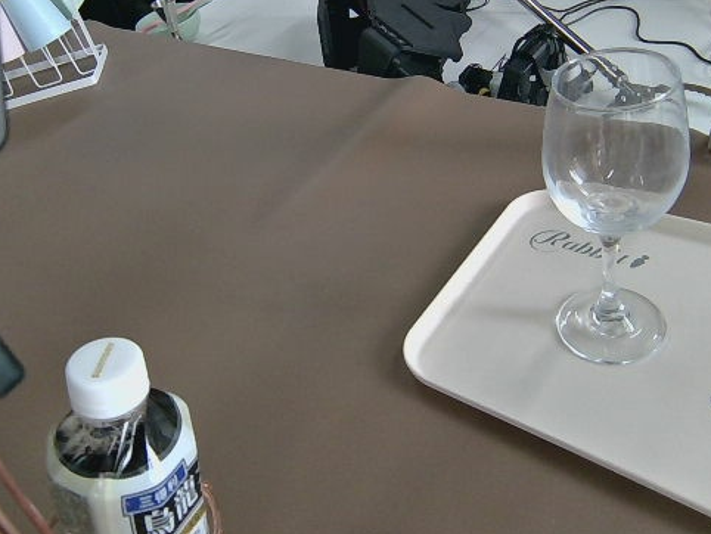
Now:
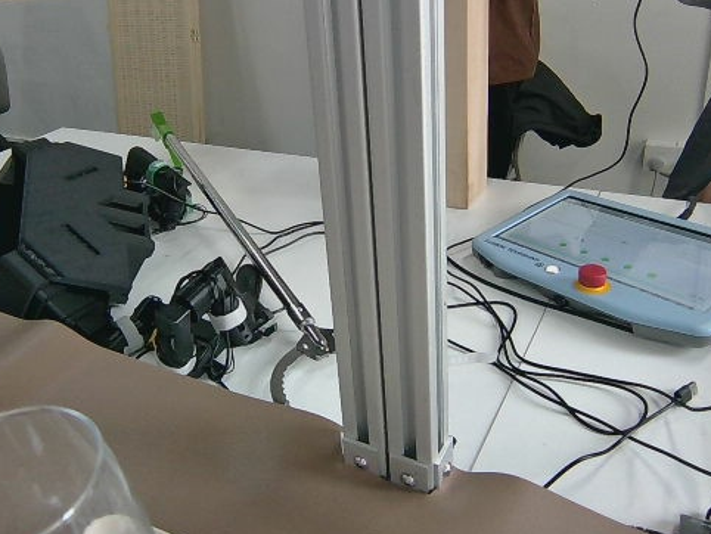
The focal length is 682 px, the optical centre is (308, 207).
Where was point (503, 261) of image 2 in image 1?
out of view
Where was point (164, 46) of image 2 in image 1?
out of view
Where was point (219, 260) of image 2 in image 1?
[540, 26]
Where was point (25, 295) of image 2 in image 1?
[384, 62]
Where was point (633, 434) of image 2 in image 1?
out of view
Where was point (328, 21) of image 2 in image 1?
out of view
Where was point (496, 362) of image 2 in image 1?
out of view
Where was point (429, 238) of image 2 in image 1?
out of view
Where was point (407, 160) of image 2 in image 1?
out of view
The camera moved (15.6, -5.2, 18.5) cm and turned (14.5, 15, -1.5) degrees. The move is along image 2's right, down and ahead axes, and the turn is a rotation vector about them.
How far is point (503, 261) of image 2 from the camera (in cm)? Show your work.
In image 1: out of view, so can't triangulate
Estimated depth ≈ 83.0 cm
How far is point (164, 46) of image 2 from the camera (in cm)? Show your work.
In image 1: out of view, so can't triangulate
Estimated depth ≈ 260.1 cm
